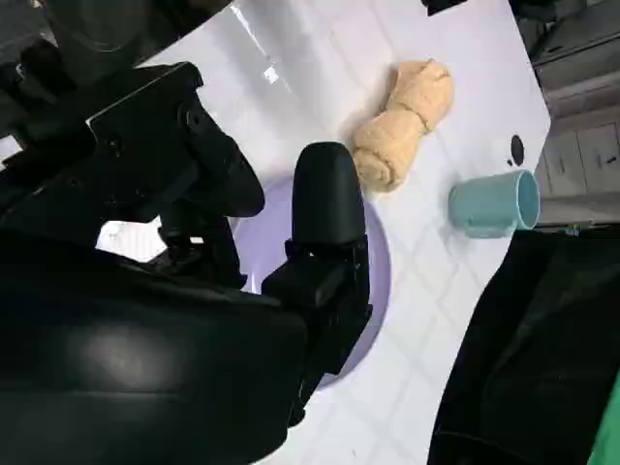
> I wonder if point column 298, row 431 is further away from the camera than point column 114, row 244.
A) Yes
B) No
A) Yes
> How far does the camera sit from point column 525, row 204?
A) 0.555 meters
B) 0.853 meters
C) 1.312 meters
A) 0.555 meters
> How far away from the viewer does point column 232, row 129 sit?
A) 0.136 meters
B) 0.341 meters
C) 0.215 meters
B) 0.341 meters
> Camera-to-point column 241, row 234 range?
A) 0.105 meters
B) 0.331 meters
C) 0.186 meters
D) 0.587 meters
B) 0.331 meters
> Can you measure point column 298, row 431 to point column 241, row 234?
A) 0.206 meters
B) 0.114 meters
A) 0.206 meters
